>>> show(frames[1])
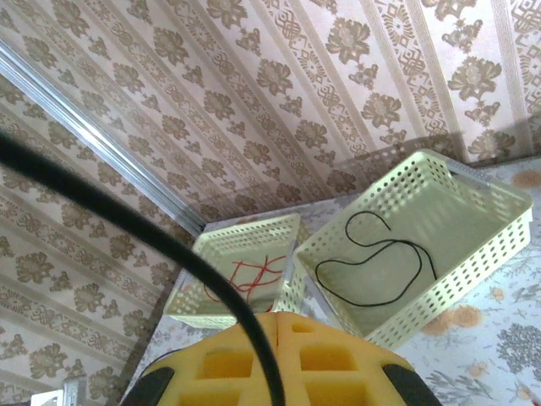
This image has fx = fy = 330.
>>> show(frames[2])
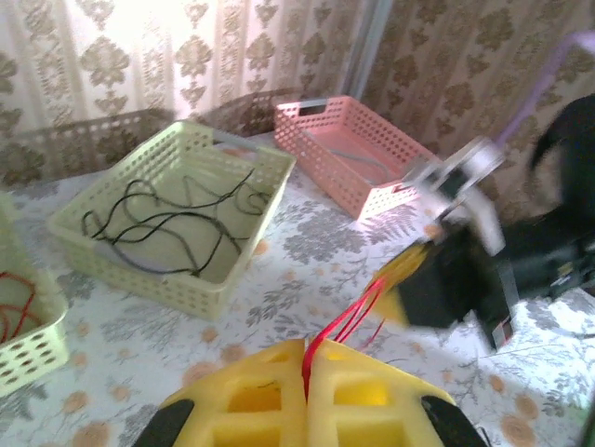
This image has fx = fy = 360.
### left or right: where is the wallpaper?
left

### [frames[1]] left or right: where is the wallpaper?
left

